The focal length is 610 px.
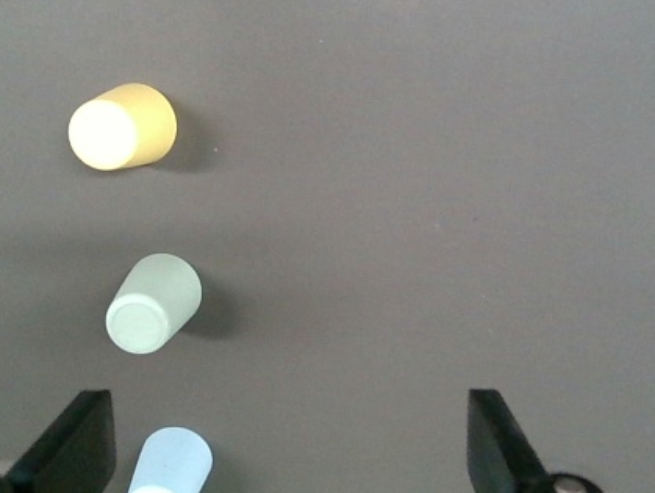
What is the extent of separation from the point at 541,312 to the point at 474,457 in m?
0.498

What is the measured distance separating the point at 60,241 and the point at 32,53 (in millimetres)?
181

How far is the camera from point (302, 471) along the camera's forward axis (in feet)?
2.199

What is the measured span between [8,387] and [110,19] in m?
0.396

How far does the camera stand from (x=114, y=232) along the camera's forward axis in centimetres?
58.9

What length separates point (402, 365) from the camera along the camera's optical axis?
631 mm

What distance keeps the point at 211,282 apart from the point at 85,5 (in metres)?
0.284

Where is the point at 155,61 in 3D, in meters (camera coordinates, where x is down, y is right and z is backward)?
(-0.169, -0.157, -0.538)

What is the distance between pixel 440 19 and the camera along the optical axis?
526 millimetres

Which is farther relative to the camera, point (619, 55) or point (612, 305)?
point (612, 305)

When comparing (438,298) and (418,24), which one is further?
(438,298)

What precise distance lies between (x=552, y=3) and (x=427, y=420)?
0.426 meters

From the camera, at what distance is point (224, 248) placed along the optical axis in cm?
59.4

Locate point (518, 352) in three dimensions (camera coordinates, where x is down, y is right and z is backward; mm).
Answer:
(107, 193, -625)

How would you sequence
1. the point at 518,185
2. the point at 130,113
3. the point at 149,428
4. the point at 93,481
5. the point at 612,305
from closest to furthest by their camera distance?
the point at 93,481 → the point at 130,113 → the point at 518,185 → the point at 612,305 → the point at 149,428

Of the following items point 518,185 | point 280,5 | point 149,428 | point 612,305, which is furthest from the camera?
point 149,428

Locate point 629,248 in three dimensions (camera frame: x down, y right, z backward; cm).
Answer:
(0.1, 29.2, -59.0)

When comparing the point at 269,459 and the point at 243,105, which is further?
the point at 269,459

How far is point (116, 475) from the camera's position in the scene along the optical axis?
0.673 m

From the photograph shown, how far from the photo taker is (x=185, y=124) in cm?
55.6

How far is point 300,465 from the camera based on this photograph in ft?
2.190

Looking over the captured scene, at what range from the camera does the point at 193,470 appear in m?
0.624

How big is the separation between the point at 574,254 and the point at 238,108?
1.155ft
